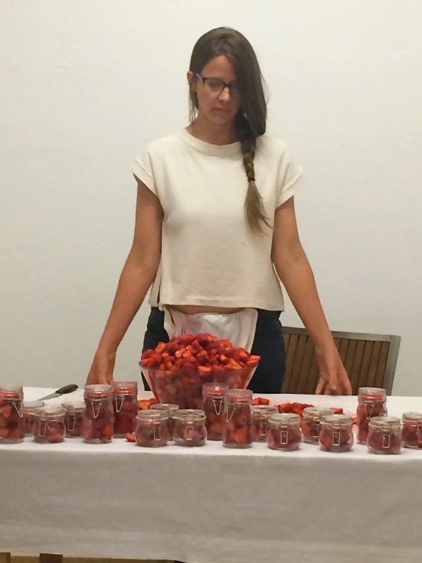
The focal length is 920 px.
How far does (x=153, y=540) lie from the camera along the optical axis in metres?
1.37

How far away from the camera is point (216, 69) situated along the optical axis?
1.82 metres

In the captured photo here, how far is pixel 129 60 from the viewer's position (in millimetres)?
2317

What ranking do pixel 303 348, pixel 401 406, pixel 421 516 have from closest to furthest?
pixel 421 516, pixel 401 406, pixel 303 348

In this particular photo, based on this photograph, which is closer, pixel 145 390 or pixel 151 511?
pixel 151 511

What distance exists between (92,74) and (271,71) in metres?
0.45

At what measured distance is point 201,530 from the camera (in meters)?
1.36

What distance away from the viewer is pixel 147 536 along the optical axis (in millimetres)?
1365

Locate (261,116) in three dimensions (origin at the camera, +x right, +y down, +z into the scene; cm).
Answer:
(10, -33, 183)

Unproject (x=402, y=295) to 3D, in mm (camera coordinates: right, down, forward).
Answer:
(504, 36, 2434)

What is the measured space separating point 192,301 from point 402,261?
811mm

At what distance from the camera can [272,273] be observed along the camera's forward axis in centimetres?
187

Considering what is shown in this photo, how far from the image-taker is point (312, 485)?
135 centimetres

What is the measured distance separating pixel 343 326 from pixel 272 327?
1.99ft

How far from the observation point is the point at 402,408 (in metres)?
1.70

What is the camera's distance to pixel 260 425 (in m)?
1.42

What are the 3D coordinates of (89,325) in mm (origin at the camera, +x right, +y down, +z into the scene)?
(-313, 113, 2362)

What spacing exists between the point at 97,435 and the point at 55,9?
49.6 inches

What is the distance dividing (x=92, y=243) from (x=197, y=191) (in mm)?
627

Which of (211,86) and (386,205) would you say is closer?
(211,86)

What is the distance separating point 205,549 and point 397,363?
1206 mm

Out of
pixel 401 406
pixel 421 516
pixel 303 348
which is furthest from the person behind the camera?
pixel 303 348
